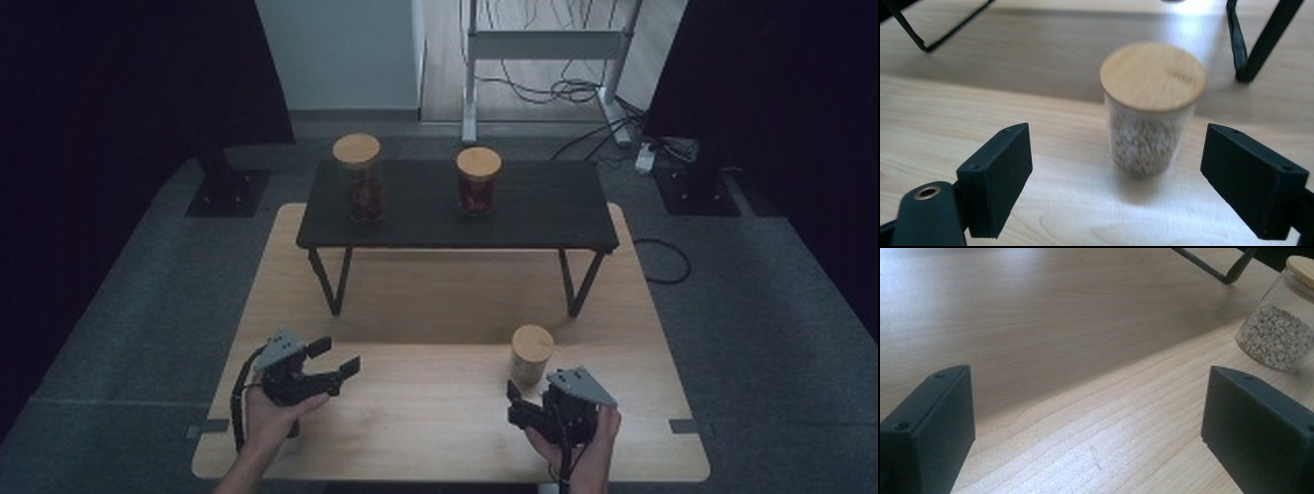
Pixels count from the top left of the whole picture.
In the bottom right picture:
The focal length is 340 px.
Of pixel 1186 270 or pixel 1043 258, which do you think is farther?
pixel 1186 270

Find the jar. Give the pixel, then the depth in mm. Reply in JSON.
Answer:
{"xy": [1305, 314], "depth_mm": 304}

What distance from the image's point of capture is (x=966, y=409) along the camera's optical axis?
3.51 inches

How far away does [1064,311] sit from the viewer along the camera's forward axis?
30.3 cm

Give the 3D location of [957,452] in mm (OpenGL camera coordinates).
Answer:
(-35, -21, -83)

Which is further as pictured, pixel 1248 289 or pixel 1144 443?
pixel 1248 289

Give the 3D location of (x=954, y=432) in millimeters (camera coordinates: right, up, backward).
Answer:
(-35, -15, -80)

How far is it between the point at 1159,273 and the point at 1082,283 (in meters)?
0.122

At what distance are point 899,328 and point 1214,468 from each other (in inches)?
9.08

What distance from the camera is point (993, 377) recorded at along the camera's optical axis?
0.220 meters

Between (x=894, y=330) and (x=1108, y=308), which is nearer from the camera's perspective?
(x=894, y=330)

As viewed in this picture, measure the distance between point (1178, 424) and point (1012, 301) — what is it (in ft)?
0.555

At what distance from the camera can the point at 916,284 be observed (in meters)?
0.268

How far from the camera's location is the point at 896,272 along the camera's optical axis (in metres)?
0.272

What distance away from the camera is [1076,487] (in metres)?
0.182

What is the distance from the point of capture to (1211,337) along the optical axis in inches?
13.60

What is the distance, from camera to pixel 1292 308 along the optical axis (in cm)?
30.7

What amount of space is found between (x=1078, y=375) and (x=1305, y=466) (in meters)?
0.183
